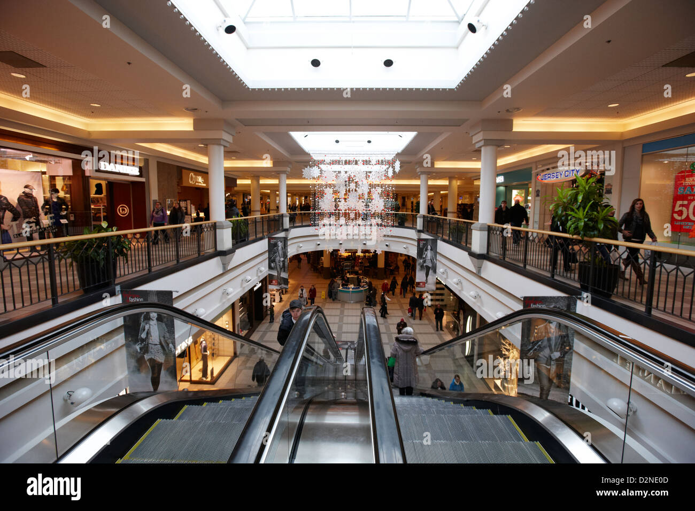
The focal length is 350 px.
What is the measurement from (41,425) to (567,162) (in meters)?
15.2

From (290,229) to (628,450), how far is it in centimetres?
1771

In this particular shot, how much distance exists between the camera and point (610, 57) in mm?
5117

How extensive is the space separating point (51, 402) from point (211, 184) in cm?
815

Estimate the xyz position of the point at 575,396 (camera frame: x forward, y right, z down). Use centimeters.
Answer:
(299, 193, 120)

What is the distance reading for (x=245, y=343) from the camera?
5035mm

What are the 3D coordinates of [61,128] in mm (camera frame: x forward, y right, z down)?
(8883, -7202, -3207)

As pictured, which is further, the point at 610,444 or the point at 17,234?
the point at 17,234

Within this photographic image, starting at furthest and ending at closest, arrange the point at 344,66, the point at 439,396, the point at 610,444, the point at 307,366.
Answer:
the point at 344,66 > the point at 439,396 > the point at 307,366 > the point at 610,444

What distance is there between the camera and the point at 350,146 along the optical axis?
15781 mm

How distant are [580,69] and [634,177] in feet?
18.1

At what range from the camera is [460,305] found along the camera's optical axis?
14.9 metres

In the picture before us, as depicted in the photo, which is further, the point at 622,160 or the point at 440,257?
the point at 440,257

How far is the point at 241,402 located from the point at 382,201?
13.4 meters

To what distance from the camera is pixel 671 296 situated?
197 inches

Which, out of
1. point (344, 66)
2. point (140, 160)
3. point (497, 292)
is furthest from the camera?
point (140, 160)

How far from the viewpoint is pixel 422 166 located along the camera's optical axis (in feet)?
58.1

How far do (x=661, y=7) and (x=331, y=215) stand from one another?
1398 cm

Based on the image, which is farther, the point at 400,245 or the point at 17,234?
the point at 400,245

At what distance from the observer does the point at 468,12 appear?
20.7 feet

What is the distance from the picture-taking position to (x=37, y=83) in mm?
6531

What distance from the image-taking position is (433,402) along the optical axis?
4211 millimetres

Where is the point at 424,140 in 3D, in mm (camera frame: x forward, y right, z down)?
(13164, 2860, -4295)
